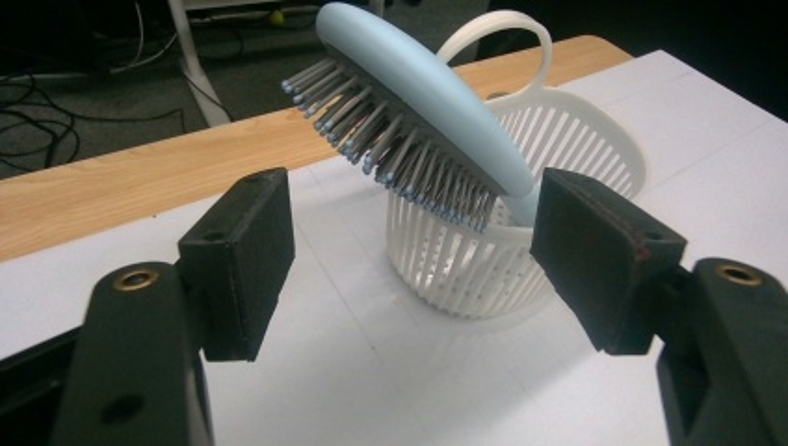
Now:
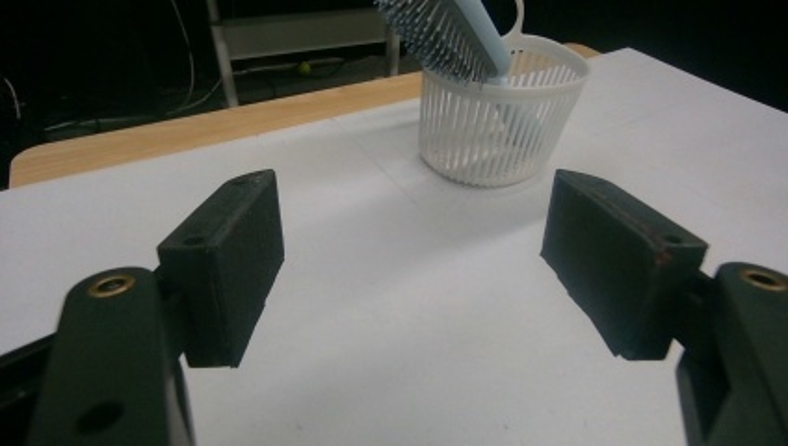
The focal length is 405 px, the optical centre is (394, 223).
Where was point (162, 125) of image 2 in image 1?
[22, 181]
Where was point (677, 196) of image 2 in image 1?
hidden
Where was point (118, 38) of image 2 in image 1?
out of view
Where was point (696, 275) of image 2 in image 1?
on the gripper
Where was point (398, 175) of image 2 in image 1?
[356, 295]
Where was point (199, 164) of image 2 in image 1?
[53, 280]
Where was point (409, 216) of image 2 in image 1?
[367, 384]
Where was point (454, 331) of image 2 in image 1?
out of view
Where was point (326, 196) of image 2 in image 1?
hidden
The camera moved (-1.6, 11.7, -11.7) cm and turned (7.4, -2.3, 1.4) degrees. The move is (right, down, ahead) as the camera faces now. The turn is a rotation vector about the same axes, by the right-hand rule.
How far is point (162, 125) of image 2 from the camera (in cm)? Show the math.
Same point in image 1: (22, 181)
Lens distortion: small
With the camera's turn undone = (22, 181) rotated by (-7.4, 2.3, -1.4) degrees = (52, 243)
Disparity in y = 243 - 125 = 118 px
Pixels from centre = 243 - 223 = 20 px
Depth = (focal length × move down - pixels from centre × move ahead) / disparity = (405 × 11.7 - 20 × (-11.7)) / 118 = (4738.5 - (-234)) / 118 = 4972.5 / 118 = 42.1 cm
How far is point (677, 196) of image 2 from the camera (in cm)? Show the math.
Same point in image 1: hidden, so can't triangulate
Depth by eye ≈ 36.8 cm
